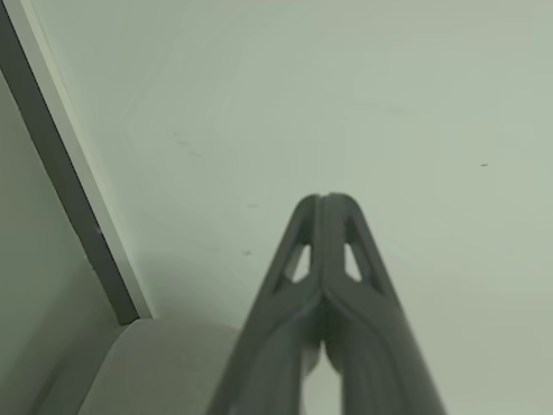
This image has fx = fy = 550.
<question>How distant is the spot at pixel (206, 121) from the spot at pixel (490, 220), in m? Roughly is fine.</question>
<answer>0.40 m</answer>
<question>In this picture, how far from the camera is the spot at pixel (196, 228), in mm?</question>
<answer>803 mm</answer>
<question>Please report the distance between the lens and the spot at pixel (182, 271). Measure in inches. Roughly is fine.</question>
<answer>34 in</answer>
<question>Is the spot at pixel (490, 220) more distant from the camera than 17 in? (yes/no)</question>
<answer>yes</answer>
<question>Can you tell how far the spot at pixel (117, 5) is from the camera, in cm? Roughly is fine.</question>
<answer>63 cm</answer>
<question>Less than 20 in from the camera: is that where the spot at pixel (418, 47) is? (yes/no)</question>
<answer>no</answer>
